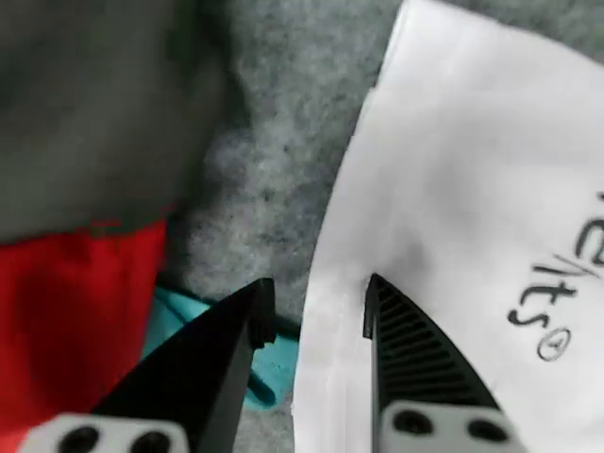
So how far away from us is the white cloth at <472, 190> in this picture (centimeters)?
~10.7 cm
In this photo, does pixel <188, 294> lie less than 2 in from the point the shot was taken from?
no
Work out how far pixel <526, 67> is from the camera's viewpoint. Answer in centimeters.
~9.2 cm
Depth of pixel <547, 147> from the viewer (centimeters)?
~10.0 cm
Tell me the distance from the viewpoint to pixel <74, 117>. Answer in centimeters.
~7.5 cm
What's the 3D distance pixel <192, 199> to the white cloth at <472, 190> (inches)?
~2.8 in
